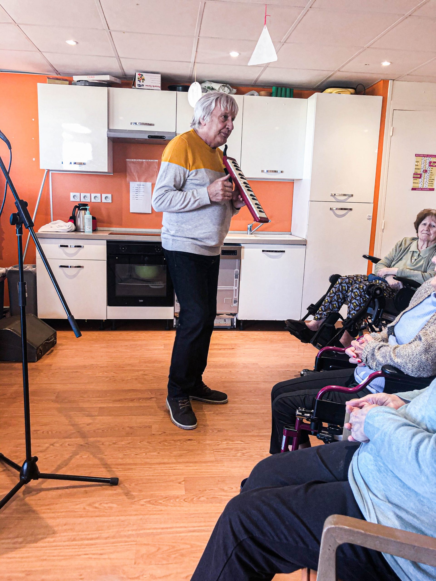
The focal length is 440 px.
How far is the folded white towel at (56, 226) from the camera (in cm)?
388.3
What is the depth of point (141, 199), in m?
4.352
